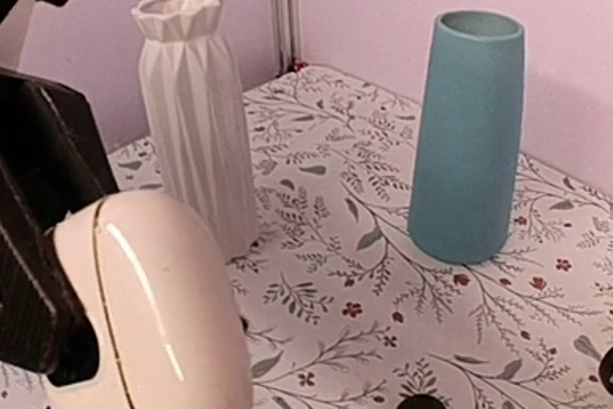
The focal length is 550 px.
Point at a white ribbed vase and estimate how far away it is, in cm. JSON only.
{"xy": [190, 82], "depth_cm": 39.4}
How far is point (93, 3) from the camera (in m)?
0.635
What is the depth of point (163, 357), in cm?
8.4
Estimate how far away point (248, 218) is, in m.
0.502
